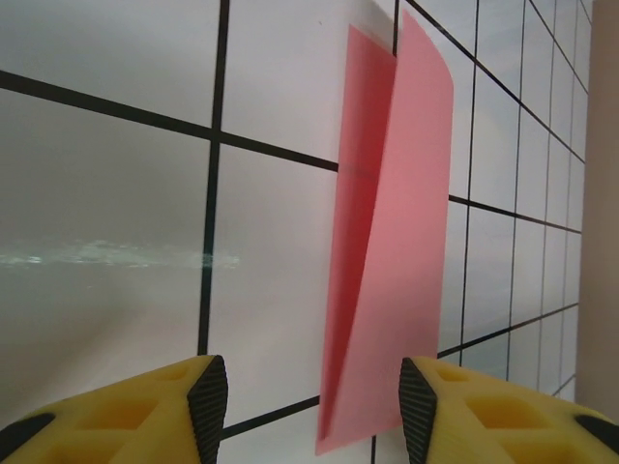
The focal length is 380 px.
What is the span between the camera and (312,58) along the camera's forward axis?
15.4 cm

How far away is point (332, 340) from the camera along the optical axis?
0.168 meters

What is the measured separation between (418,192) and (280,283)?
0.107 metres

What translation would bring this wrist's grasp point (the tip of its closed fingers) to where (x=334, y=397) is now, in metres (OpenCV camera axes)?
(0.010, 0.039, 0.076)

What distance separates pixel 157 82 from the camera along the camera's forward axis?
110 mm

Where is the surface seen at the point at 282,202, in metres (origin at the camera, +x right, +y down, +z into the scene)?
(-0.009, -0.012, 0.146)

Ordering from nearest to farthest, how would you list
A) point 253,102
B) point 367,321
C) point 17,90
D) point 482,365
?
point 17,90, point 253,102, point 367,321, point 482,365

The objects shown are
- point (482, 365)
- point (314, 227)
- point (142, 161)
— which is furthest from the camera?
point (482, 365)

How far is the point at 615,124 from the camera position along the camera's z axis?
0.554m

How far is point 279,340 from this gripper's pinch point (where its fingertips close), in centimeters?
5.4

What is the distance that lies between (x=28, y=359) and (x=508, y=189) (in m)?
0.335

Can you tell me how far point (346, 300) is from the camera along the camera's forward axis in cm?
17.4

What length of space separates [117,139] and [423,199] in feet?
0.535

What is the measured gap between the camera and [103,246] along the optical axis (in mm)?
102

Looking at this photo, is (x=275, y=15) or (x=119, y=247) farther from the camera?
(x=275, y=15)

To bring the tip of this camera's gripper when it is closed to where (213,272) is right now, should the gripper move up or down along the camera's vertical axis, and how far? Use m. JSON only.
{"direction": "up", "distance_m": 0.022}

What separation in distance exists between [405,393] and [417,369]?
1.3 centimetres

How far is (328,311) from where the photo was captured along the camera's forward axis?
6.52 inches

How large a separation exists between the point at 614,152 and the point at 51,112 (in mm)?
691

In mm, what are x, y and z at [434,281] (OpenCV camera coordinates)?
(76, 29, 230)

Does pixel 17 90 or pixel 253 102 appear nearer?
pixel 17 90

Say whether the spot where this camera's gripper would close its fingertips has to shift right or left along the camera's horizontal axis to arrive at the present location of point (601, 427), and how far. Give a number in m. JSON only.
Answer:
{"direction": "right", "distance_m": 0.045}

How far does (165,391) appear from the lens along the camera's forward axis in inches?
2.86

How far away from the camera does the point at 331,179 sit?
16.4 centimetres

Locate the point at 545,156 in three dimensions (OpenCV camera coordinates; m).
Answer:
(0.248, -0.082, 0.396)

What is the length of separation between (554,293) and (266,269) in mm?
430

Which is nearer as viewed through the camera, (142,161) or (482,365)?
(142,161)
